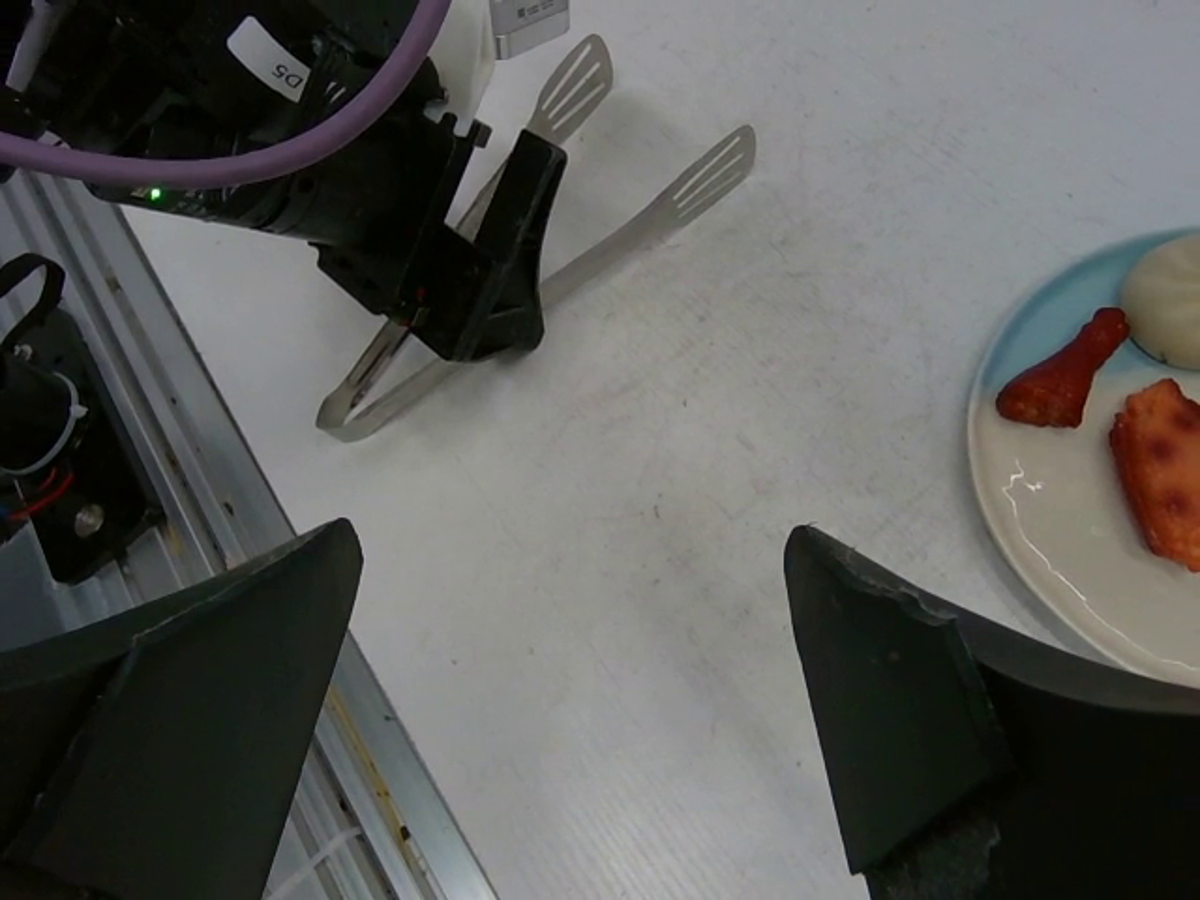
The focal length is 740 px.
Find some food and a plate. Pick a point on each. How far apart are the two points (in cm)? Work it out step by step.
Food: pixel (1047, 394), depth ≈ 29.9 cm
Plate: pixel (1047, 488), depth ≈ 30.8 cm
Gap across the image ≈ 3.9 cm
Depth gap = 30.8 − 29.9 = 0.9 cm
Total distance = √(gap across the image² + depth gap²) = √(3.9² + 0.9²) = 4.0 cm
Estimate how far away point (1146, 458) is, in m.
0.28
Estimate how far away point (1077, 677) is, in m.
0.07
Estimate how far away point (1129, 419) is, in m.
0.29
